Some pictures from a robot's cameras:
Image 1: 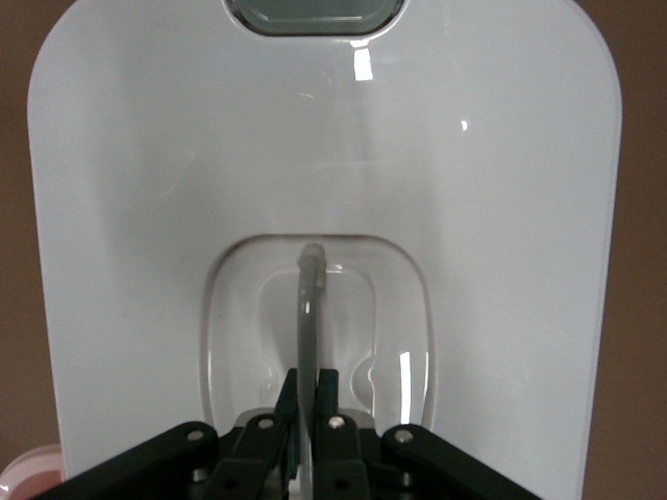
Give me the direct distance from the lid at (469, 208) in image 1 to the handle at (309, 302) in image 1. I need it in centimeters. 7.1
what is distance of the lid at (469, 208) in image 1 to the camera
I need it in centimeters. 15.4
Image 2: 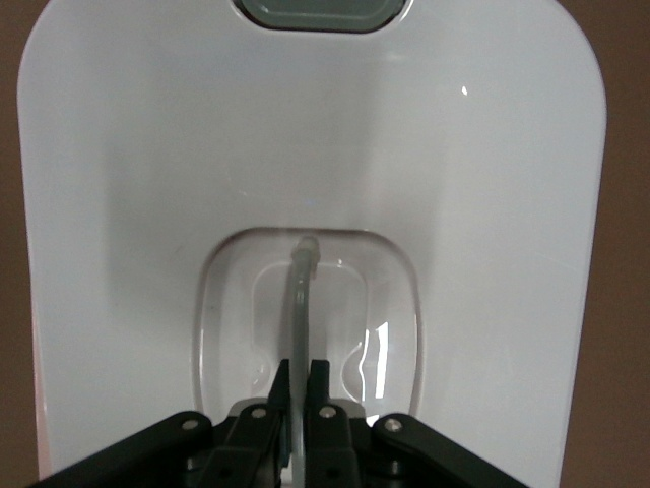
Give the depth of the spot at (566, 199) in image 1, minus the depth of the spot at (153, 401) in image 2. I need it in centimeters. -2.7
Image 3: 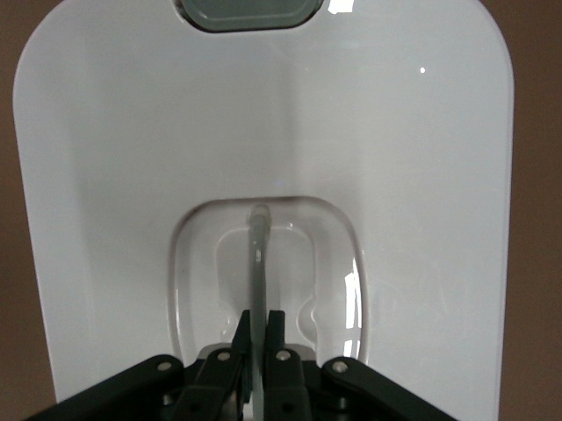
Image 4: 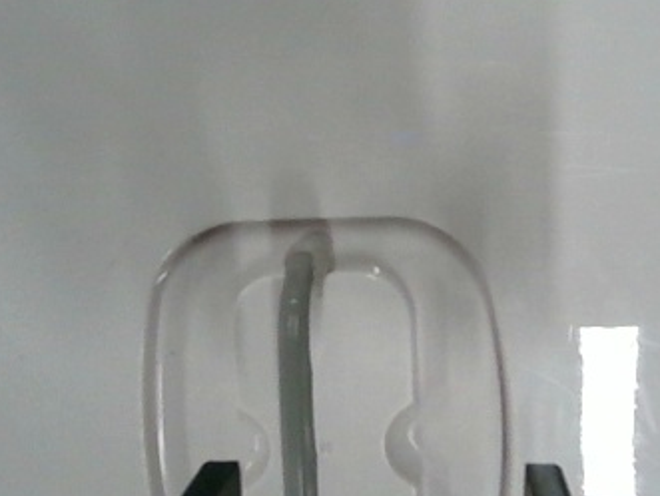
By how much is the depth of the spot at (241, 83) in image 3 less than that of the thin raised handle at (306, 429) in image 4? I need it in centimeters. 5.6
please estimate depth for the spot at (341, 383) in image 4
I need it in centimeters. 21.1
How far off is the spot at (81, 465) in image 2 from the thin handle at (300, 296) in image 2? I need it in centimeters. 9.0
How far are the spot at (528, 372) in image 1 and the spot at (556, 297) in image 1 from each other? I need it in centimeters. 3.3
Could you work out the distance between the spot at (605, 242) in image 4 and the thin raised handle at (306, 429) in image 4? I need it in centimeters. 9.2
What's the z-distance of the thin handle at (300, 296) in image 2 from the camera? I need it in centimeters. 16.4
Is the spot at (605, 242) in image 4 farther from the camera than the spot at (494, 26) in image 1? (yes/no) yes
